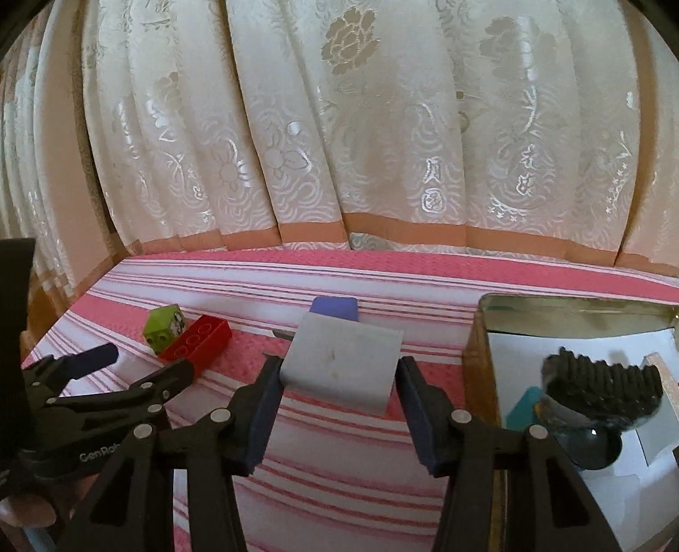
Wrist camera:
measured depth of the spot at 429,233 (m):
0.324
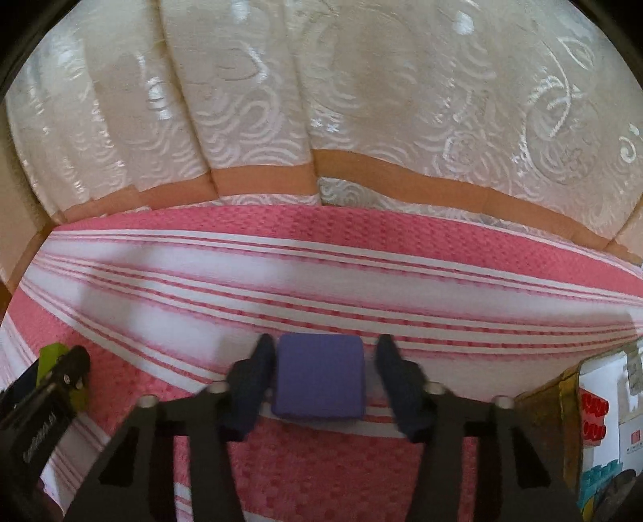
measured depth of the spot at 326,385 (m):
0.097
